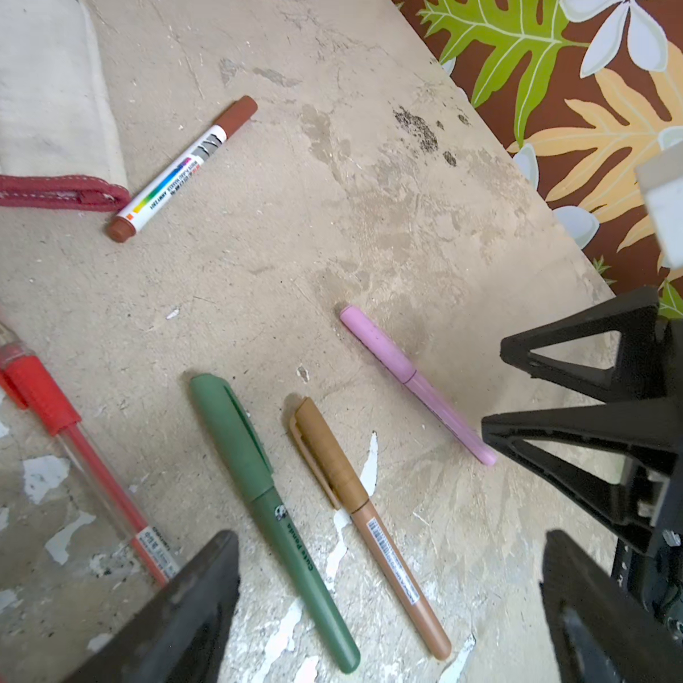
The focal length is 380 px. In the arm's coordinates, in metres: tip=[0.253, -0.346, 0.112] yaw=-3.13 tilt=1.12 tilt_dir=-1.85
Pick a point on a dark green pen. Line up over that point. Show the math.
Dark green pen: pixel (270, 502)
Where the gripper would land: (269, 578)
Offset right in the picture: about -0.008 m
Offset up in the picture: about 0.026 m
Picture right, in the arm's axes = (cos(yaw), sin(yaw)) = (cos(-3.13), sin(-3.13)) = (-1.000, -0.012)
Picture up, in the arm's axes = (-sin(yaw), cos(yaw)) = (0.012, -1.000)
Move = offset right * picture right + offset up * picture up = -0.008 * (-1.000, -0.012) + 0.026 * (0.012, -1.000) = (0.008, -0.026) m
Target = tip + move = (0.253, -0.346) + (0.008, -0.026) = (0.261, -0.372) m
Distance to move = sqrt(0.008^2 + (-0.026)^2) = 0.027 m
Lined up before moving (within 0.02 m)? 0.027 >= 0.02, so no
